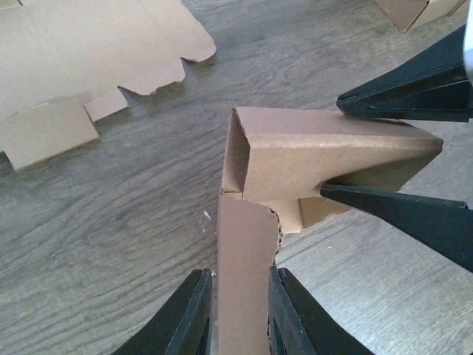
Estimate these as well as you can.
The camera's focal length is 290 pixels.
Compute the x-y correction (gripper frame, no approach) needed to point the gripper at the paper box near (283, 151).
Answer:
Aligning the claw with the paper box near (283, 151) in the gripper's own frame takes 0.018 m right and 0.031 m up.
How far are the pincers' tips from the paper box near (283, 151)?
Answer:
From the fingertips, the distance to the paper box near (283, 151) comes to 0.057 m.
